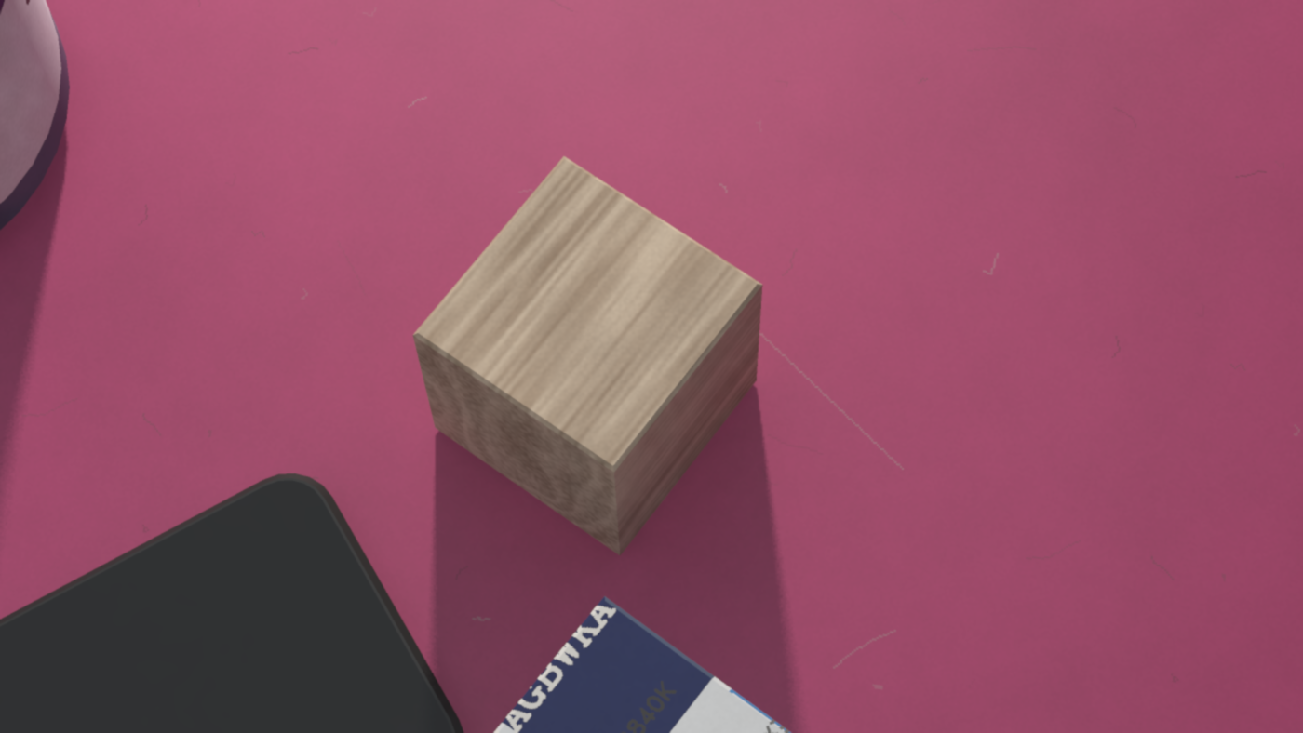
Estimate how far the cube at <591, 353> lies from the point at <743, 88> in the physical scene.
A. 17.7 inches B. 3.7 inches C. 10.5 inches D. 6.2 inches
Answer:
B
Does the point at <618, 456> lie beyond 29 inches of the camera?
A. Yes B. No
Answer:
B
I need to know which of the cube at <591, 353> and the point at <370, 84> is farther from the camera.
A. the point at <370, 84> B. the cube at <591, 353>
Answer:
A
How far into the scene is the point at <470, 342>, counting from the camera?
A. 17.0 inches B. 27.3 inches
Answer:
A
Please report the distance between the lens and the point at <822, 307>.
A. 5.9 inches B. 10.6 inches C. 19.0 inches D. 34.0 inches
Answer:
C
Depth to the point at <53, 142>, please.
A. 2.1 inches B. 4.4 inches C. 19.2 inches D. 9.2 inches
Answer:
C
